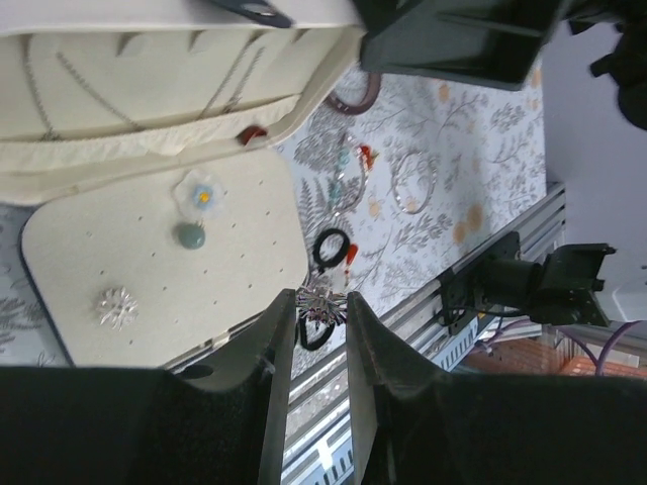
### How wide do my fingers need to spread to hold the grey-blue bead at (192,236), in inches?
0.5 inches

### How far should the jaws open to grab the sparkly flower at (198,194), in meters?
0.026 meters

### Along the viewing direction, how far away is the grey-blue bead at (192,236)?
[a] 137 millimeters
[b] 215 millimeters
b

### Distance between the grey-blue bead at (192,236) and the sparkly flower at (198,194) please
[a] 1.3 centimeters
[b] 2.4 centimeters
b

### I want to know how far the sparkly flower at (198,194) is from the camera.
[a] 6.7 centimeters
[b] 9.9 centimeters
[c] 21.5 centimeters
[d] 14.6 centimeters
c

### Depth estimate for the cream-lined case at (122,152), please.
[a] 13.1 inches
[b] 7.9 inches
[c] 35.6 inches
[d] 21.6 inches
b

